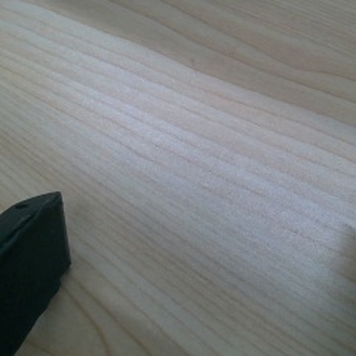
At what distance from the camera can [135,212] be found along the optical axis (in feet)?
0.340

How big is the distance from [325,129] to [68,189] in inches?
3.64

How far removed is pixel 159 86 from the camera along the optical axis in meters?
0.127

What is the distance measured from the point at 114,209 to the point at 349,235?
0.242ft

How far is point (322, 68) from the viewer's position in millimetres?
128

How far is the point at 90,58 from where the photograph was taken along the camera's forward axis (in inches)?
5.35

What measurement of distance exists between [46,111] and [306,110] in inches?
3.85

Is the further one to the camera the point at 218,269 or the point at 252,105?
the point at 252,105

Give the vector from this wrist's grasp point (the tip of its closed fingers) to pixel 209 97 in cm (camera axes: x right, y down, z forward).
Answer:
(-0.3, -3.8, 1.2)

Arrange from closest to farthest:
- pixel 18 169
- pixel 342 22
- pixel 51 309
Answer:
pixel 51 309 → pixel 18 169 → pixel 342 22

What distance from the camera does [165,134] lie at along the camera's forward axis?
0.384 feet

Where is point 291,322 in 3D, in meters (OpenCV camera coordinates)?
(0.031, 0.040, 0.087)

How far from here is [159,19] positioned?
0.477 feet

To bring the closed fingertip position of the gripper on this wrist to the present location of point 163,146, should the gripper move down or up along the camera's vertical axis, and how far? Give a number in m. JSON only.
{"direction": "up", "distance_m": 0.018}

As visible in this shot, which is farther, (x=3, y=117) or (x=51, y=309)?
(x=3, y=117)

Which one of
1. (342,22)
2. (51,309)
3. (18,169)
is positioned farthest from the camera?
(342,22)

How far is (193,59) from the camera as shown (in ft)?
0.437

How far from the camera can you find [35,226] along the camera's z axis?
0.070 meters

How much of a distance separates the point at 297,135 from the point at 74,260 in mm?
85

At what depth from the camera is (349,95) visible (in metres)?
0.121

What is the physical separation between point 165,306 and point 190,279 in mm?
10

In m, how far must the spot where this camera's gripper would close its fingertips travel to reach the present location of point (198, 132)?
0.024

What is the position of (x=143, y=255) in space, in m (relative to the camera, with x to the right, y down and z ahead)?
(-0.010, 0.023, 0.097)

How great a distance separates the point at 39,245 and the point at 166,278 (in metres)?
0.038

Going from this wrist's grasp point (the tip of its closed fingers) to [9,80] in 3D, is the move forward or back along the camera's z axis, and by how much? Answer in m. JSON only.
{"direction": "forward", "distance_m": 0.020}

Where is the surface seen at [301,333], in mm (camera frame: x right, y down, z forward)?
(34, 42, 85)
